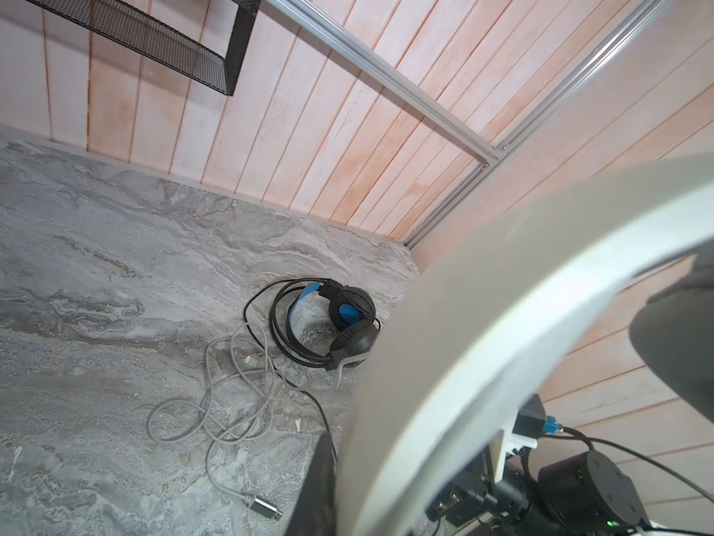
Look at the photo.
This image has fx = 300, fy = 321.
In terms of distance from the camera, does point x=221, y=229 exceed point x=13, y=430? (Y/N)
Y

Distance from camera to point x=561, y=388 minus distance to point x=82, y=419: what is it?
~40.0cm

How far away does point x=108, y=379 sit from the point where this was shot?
~37.5cm

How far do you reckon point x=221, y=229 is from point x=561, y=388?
~86.2cm

